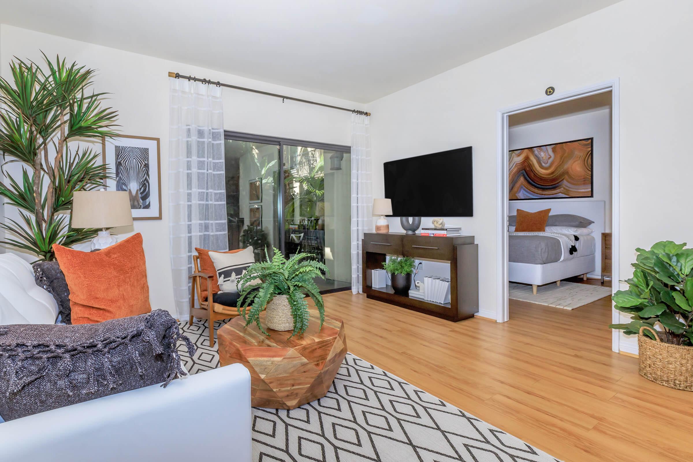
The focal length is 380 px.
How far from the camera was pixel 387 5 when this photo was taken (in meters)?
2.91

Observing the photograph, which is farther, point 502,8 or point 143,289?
point 502,8

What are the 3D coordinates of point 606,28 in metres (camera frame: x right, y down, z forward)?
(2.05, -1.60, 2.96)

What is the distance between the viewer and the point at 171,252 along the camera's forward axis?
3.88 m

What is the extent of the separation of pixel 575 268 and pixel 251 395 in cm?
528

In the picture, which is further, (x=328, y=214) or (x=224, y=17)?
(x=328, y=214)

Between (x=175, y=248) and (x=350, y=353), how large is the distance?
2160 mm

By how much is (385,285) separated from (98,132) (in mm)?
3542

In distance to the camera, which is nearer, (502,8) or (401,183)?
(502,8)

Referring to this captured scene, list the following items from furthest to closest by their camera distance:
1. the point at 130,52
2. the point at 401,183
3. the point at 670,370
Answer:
the point at 401,183, the point at 130,52, the point at 670,370

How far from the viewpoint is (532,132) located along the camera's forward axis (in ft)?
21.6

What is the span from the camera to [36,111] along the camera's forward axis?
8.70 feet

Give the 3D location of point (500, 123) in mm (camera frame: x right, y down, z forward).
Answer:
(1532, -1072, 3740)

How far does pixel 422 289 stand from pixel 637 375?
2107mm

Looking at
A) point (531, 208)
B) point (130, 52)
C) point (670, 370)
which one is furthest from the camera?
point (531, 208)

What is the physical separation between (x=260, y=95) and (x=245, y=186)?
1118 millimetres

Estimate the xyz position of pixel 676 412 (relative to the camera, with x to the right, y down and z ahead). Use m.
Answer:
(1.76, 0.97, 2.01)

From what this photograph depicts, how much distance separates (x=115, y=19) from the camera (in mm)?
3062

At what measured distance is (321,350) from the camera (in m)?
2.06

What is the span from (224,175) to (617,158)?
365 cm

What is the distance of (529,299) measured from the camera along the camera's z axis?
472cm

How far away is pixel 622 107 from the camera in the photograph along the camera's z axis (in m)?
2.87

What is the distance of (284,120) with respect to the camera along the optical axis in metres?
4.71
